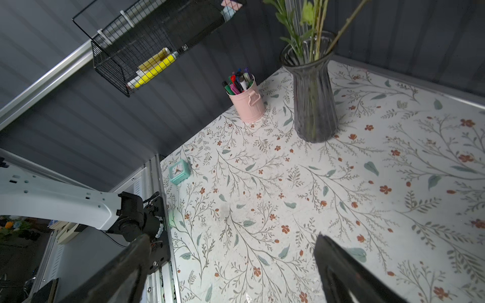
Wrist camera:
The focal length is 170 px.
Does the end effector need a leftward or rightward shift to align with the vase near x=315, y=118?
right
How far past the fingertips, in the pointing direction, is the vase near x=315, y=118? Give it in inches. Just the number.
11.9
